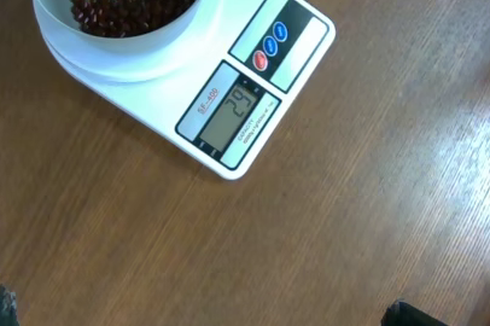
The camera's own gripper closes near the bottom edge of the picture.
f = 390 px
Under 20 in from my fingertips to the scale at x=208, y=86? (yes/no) Yes.
